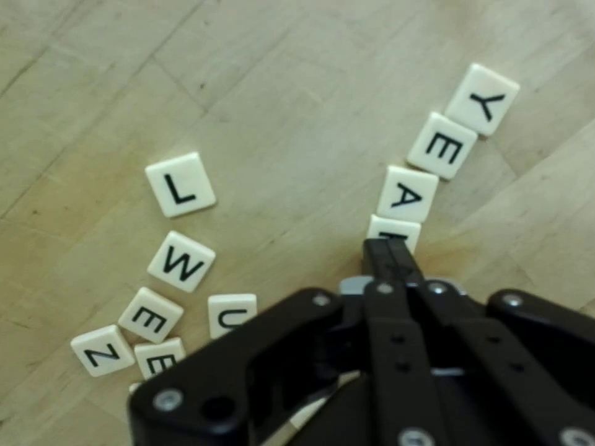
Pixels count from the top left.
How much distance separates the camera from the spot at column 501, row 230 (centimetres)? Return JSON. -> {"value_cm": 17.6}
Give an estimate of the distance between the spot at column 300, row 31 and the spot at column 442, row 216. In centimetres, please. Return JSON. -> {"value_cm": 8.4}
What's the distance to the spot at column 442, row 216 from the camera position (centimetres)? Return JSON. -> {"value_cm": 17.2}
What distance is the spot at column 394, row 243 from the camera at (centimetres)? Return JSON. -> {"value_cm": 16.3}
Could you estimate how far the spot at column 173, row 210 is from the camera (centimetres)? Return JSON. -> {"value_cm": 15.8}
Distance of the spot at column 300, row 31 from the lens (centimetres)? Return JSON. -> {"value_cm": 14.2}
I'm checking: the spot at column 504, row 244 further than 8.6cm from the camera? Return JSON. -> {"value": true}
For this image, determine the depth of the spot at column 589, row 203. In centimetres, please. Return JSON. -> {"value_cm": 17.4}
